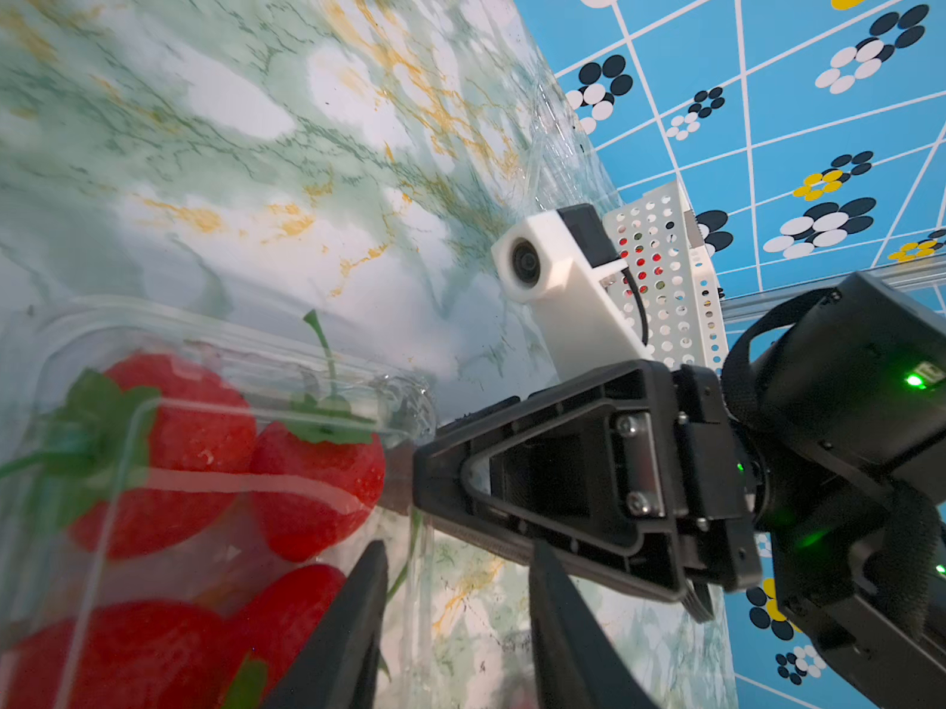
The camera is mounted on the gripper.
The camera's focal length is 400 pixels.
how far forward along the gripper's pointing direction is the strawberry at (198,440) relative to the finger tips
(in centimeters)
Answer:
Approximately 1.5 cm.
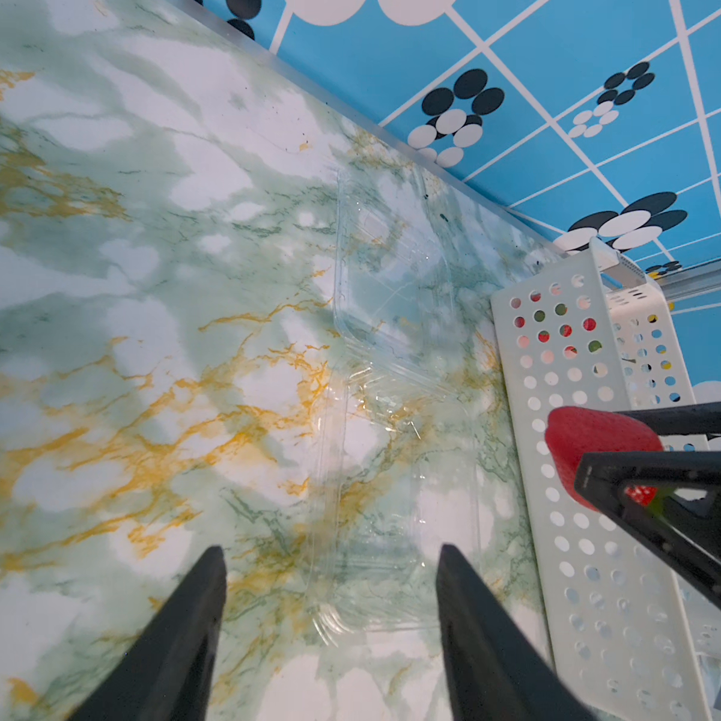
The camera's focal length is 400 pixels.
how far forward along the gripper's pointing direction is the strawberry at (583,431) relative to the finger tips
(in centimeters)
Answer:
Approximately 7.3 cm.
